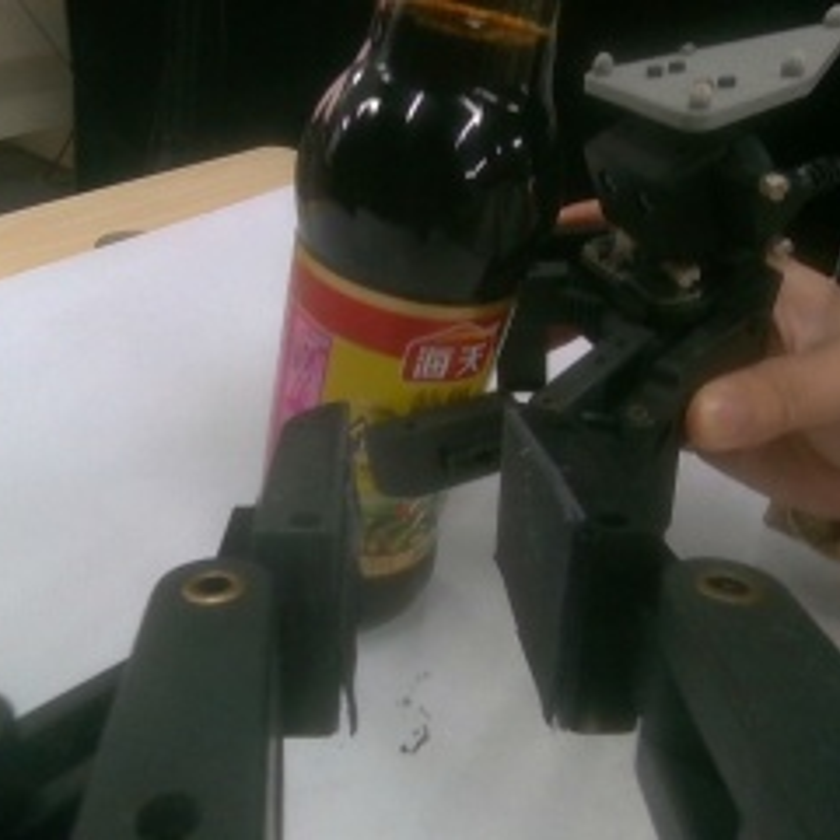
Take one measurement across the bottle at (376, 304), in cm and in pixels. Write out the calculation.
Actual span ~ 5.5 cm
Edge pixels: (287, 296), (507, 317)
Span in the image = sqrt((507 - 287)**2 + (317 - 296)**2) = 221 px
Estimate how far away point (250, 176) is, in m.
0.617
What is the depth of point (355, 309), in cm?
18.1
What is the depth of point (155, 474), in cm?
30.3
